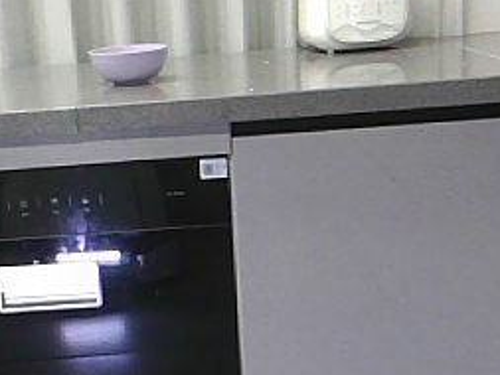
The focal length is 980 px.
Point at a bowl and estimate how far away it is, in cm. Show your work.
Location: (127, 66)
Edges: (93, 64), (163, 64)
Span in the image = 163 - 93 = 70 px
True span ≈ 11.3 cm
Distance = focal length * true span / span in the image = 980 * 11.3 / 70 = 158.2 cm
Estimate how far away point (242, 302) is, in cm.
152.8
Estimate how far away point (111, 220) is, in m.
1.492
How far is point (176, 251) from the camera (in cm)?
150.8
